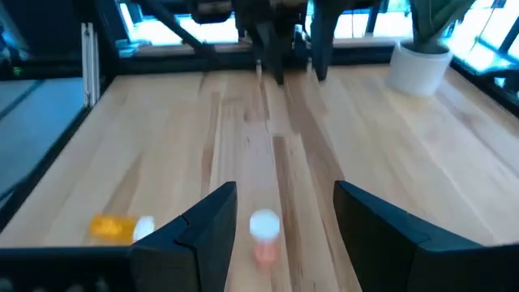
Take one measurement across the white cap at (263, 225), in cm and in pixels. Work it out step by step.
True span ≈ 2.5 cm
Endpoints: (250, 225), (279, 225)
Span in pixels = 279 - 250 = 29 px
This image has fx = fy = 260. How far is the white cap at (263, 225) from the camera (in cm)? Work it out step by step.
Distance from the camera = focal length · true span / span in pixels = 260 · 2.5 / 29 = 22.4 cm
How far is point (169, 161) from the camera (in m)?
0.368
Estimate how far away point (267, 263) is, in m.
0.262
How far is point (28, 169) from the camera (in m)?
0.359
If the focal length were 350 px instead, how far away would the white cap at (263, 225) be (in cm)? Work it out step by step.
Distance from the camera = focal length · true span / span in pixels = 350 · 2.5 / 29 = 30.2 cm
